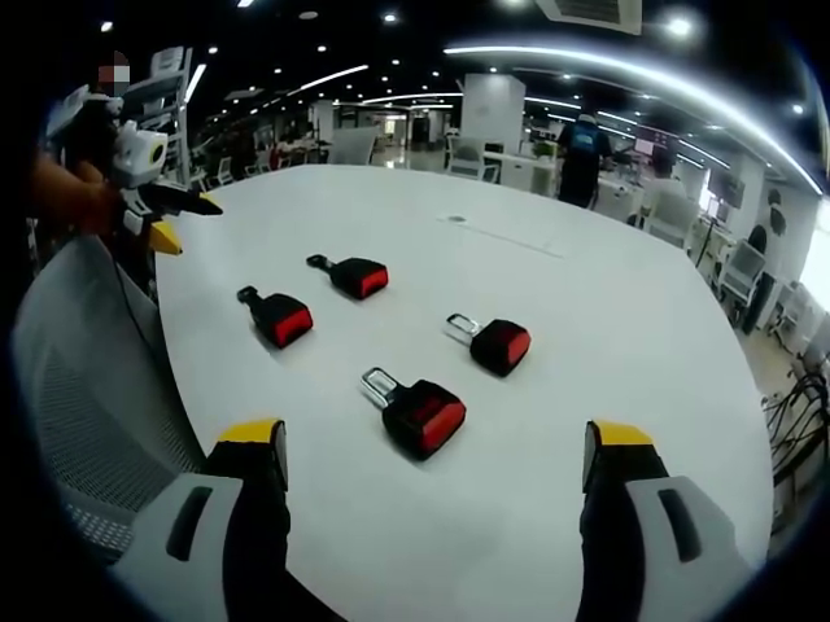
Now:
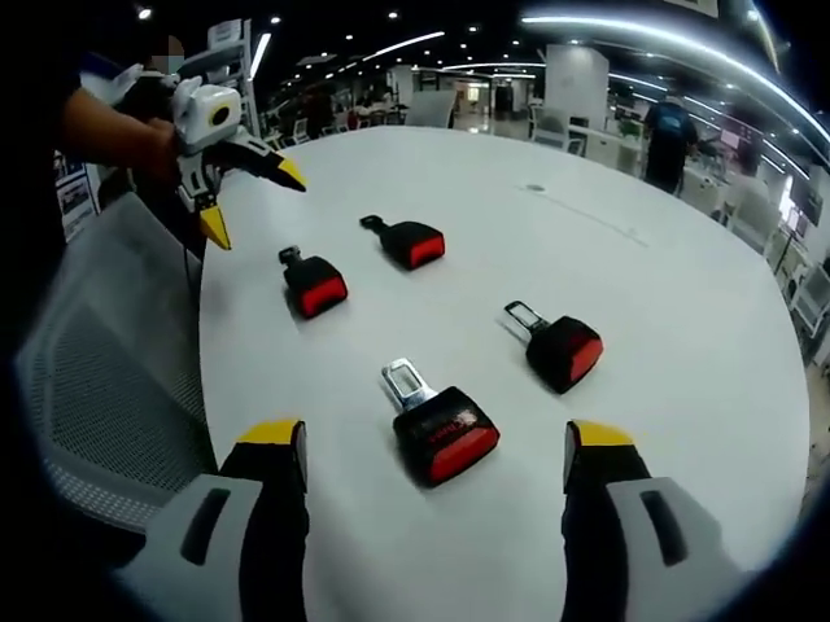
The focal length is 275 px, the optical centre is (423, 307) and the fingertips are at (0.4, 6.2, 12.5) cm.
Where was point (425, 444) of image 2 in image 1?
[412, 425]
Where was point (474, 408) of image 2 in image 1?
[443, 391]
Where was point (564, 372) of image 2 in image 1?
[504, 361]
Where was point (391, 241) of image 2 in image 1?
[340, 276]
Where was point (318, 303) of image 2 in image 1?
[289, 333]
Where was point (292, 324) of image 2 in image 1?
[266, 354]
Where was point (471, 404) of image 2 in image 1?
[440, 389]
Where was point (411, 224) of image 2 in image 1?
[356, 260]
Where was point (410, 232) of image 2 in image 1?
[357, 267]
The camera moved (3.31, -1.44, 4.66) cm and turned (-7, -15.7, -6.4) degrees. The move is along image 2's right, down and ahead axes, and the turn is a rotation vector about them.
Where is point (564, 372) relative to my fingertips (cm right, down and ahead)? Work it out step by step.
Match in image 1: (504, 361)
Lens distortion: too large to triangulate
Estimated depth ≈ 16.6 cm
Right of the camera ≈ 9.6 cm
Down from the camera ≈ 4.4 cm
Offset = (right, down, depth) - fingertips = (9.6, 4.4, 16.6) - (0.4, 6.2, 12.5) = (9.2, -1.8, 4.1) cm
Is that point where the fingertips would close? no
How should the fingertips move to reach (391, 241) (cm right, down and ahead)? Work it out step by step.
Match in image 1: (340, 276)
Lens distortion: small
Without the rotation = (340, 276) rotated by (7, 15.7, 6.4) degrees = (422, 238)
Shift in x = 422 - 391 = 31 px
Pixels from centre = 422 - 423 = -1 px
Depth = (focal length · move right - pixels from centre · move ahead) / shift = (275 · 3.31 - (-1) · 4.66) / 31 = (910.25 - (-4.66)) / 31 = 914.91 / 31 = 29.5 cm
Right of the camera ≈ -3.6 cm
Down from the camera ≈ -7.3 cm
Offset = (right, down, depth) - fingertips = (-3.6, -7.3, 29.5) - (0.4, 6.2, 12.5) = (-4.0, -13.5, 17.0) cm
Is that point where the fingertips would close? no
